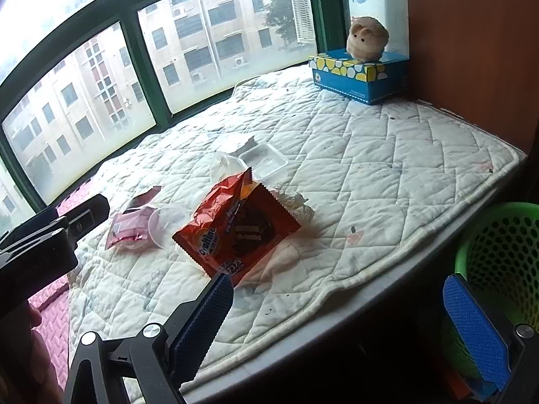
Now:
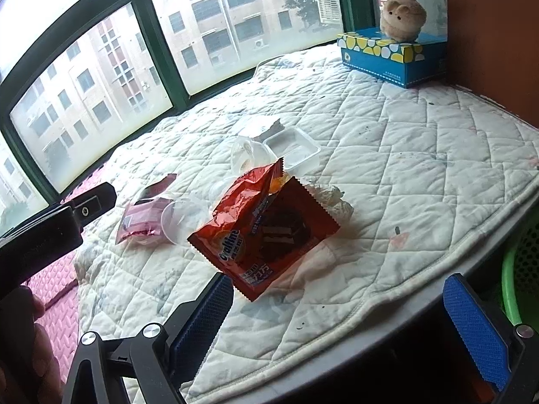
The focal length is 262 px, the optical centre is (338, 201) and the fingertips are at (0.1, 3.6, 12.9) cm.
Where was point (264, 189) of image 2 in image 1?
[235, 194]
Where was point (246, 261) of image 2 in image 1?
[221, 256]
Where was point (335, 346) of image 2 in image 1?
[298, 329]
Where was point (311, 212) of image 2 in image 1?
[276, 213]
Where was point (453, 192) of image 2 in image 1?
[406, 195]
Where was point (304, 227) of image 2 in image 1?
[269, 226]
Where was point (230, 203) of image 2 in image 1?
[208, 206]
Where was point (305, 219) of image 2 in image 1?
[270, 219]
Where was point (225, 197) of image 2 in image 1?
[203, 202]
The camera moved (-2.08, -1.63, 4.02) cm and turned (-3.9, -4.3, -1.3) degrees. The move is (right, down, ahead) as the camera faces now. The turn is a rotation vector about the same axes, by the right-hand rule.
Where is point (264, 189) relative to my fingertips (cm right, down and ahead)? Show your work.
Match in image 1: (235, 194)
Lens distortion: small
Without the rotation = (235, 194) rotated by (3.9, 4.3, 1.3) degrees = (257, 174)
Disparity in y = 174 − 189 = -15 px
Pixels from centre = 174 − 201 = -27 px
Depth = (focal length × move down − pixels from centre × move ahead) ÷ disparity = (262 × (-1.63) − (-27) × 4.02) ÷ (-15) = (-427.06 − (-108.54)) ÷ (-15) = -318.52 ÷ (-15) = 21.2 cm
Right of the camera ≈ -6.2 cm
Down from the camera ≈ -1.0 cm
From the fingertips = (right, down, depth) − fingertips = (-6.2, -1.0, 21.2) − (0.1, 3.6, 12.9) = (-6.3, -4.6, 8.3) cm
Would the fingertips close on that exact spot? no
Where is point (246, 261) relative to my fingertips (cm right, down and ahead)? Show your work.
Match in image 1: (221, 256)
Lens distortion: large, but it mostly cancels out here
Without the rotation = (221, 256) rotated by (3.9, 4.3, 1.3) degrees = (244, 234)
Disparity in y = 234 − 261 = -27 px
Pixels from centre = 234 − 201 = 33 px
Depth = (focal length × move down − pixels from centre × move ahead) ÷ disparity = (262 × (-1.63) − 33 × 4.02) ÷ (-27) = (-427.06 − 132.66) ÷ (-27) = -559.72 ÷ (-27) = 20.7 cm
Right of the camera ≈ -7.8 cm
Down from the camera ≈ 5.1 cm
From the fingertips = (right, down, depth) − fingertips = (-7.8, 5.1, 20.7) − (0.1, 3.6, 12.9) = (-7.9, 1.5, 7.8) cm
Would the fingertips close on that exact spot? no
